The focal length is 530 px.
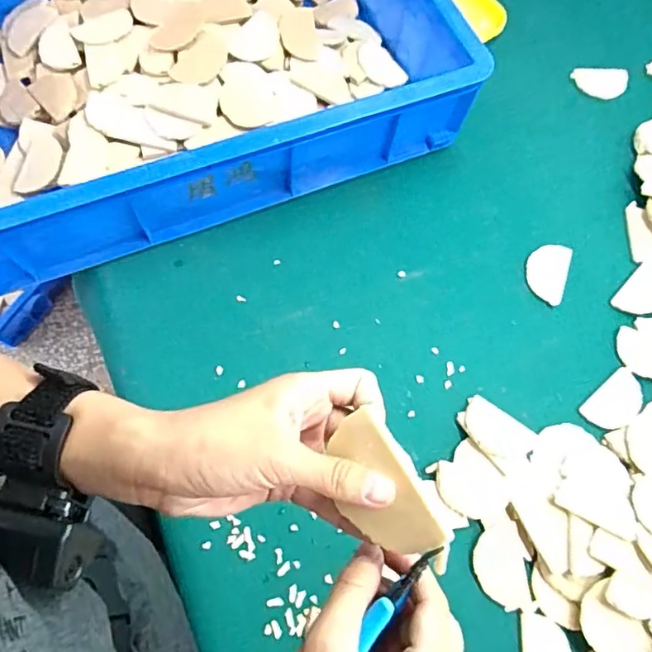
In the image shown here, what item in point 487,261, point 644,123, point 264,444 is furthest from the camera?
point 644,123

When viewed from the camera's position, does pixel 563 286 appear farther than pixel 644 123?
No

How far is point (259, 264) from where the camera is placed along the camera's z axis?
576 mm

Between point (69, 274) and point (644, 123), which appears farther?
point (644, 123)

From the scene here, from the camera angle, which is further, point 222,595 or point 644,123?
point 644,123

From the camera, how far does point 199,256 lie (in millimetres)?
575

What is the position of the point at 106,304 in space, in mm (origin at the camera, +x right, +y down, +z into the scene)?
(-233, -23, 562)

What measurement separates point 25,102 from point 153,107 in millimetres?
166

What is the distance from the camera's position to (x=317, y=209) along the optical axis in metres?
0.598

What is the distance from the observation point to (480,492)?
0.487m

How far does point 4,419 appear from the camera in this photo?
251 mm

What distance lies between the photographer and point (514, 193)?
0.625 m

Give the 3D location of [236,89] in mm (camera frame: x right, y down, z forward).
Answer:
(-98, -259, 581)

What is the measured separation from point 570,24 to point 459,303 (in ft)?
1.499

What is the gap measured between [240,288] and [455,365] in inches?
9.49

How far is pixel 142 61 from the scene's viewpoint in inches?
23.34

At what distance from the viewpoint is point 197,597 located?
1.481ft

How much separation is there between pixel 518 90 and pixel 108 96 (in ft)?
1.626

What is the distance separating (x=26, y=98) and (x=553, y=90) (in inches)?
25.29

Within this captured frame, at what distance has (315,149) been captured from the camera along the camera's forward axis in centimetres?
58.2

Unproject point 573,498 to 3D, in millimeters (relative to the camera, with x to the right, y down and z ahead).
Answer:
(225, 157, 480)

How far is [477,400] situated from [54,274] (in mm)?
452

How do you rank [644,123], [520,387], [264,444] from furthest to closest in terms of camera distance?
[644,123], [520,387], [264,444]
